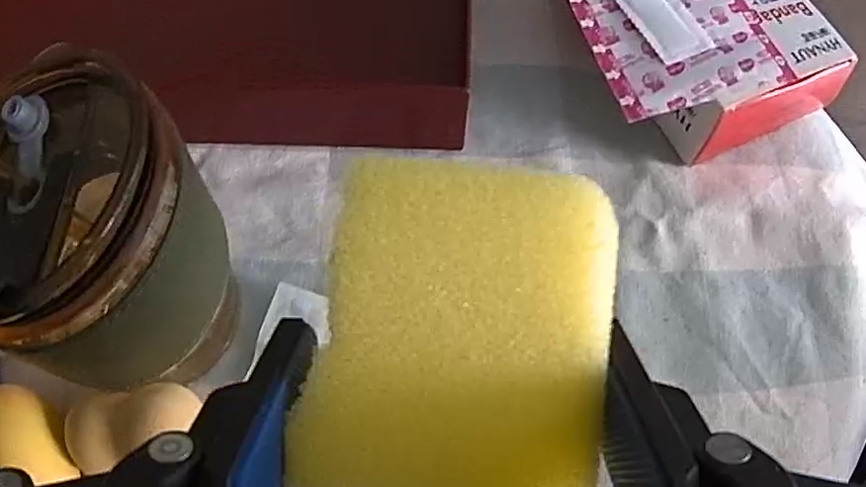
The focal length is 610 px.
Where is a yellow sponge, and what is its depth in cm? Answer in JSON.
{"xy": [474, 335], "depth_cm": 9.7}
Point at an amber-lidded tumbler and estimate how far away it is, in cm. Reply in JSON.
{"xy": [89, 223], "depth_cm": 12.6}
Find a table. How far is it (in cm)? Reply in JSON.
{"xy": [741, 264], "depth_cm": 23.9}
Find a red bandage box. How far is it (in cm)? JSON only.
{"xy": [734, 37], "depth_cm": 24.2}
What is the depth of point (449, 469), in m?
0.089
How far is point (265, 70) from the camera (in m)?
0.283
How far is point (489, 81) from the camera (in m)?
0.285
